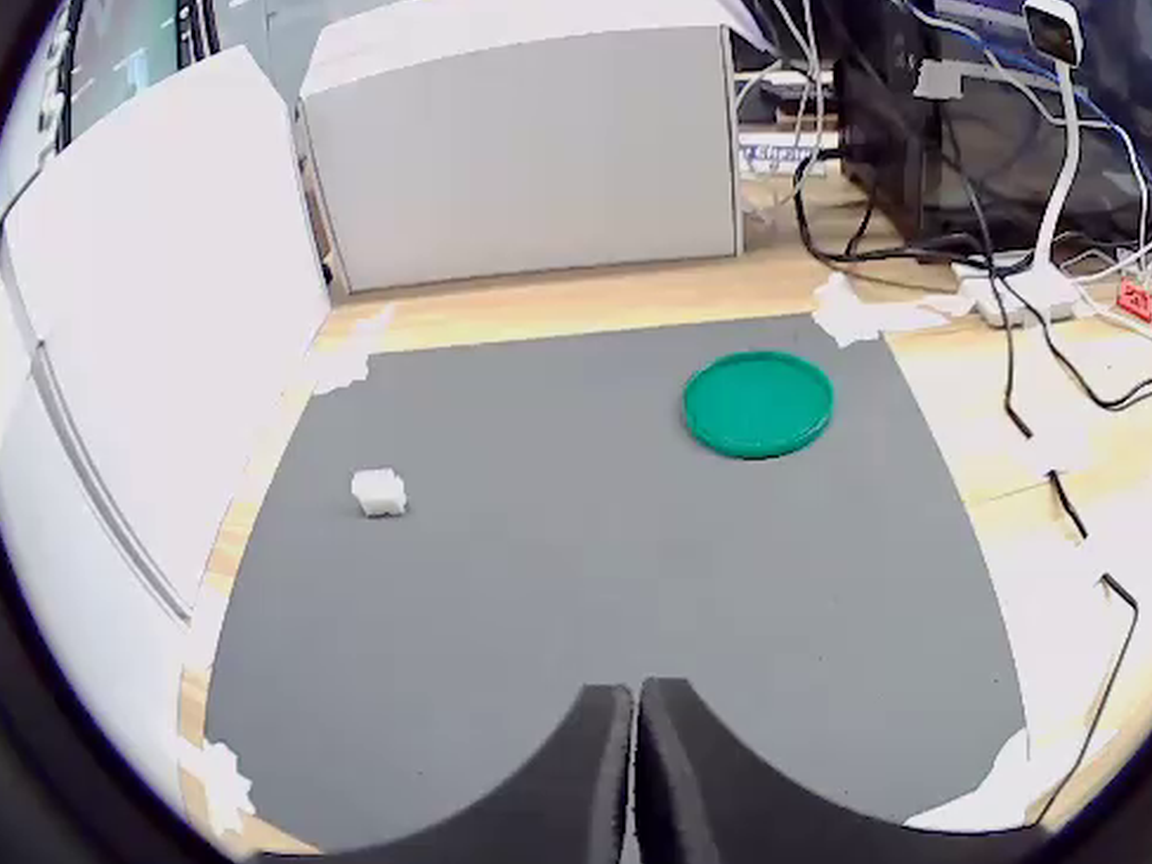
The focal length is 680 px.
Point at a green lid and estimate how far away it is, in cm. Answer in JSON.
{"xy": [754, 407], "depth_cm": 36.6}
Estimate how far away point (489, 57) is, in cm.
43.6
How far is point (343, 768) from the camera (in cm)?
18.6
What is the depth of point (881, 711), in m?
0.197
